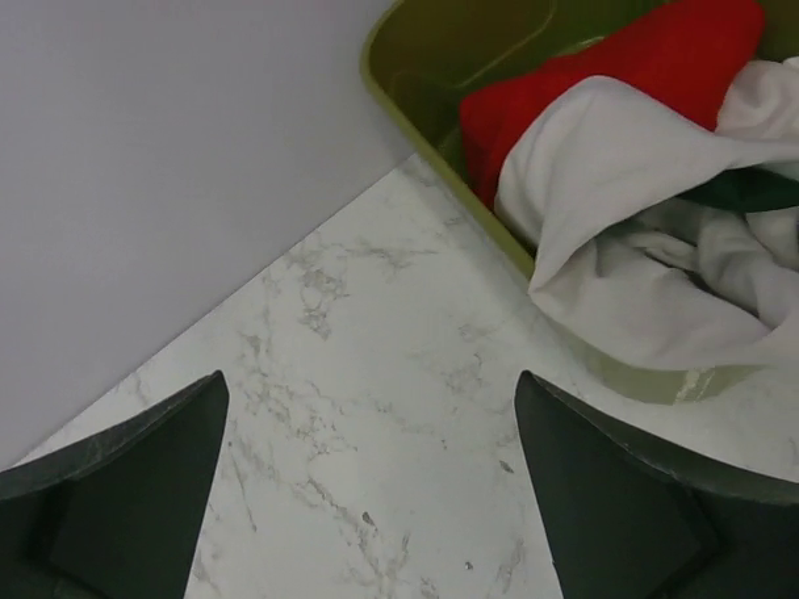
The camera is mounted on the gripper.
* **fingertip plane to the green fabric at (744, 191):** 0.12 m
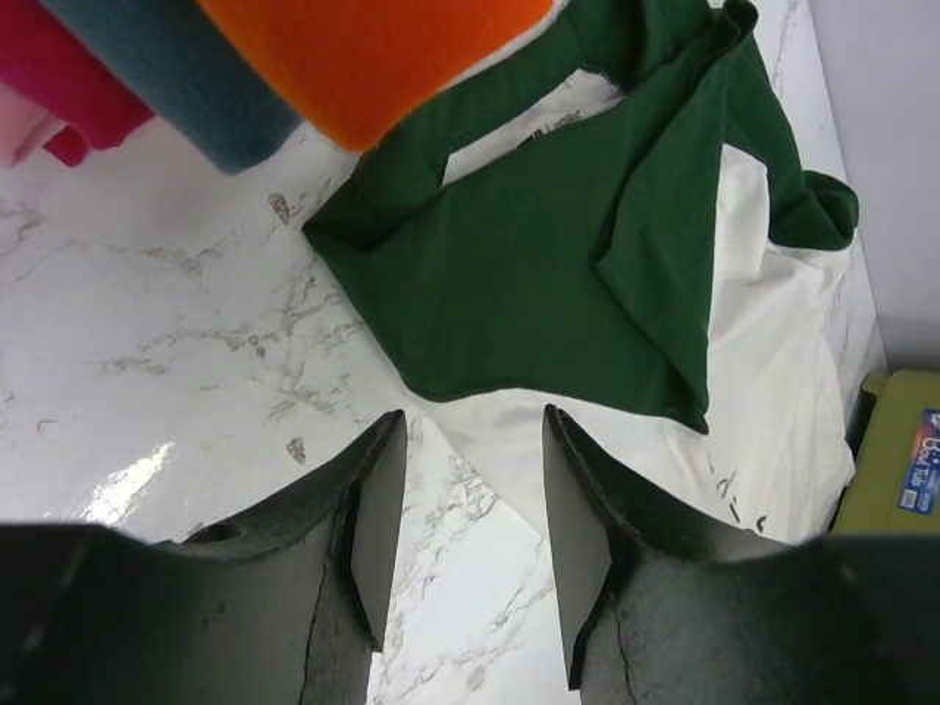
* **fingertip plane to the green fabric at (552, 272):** 0.13 m
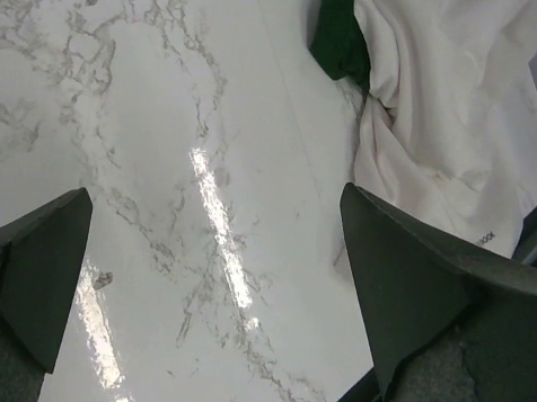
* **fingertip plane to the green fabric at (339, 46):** 0.19 m
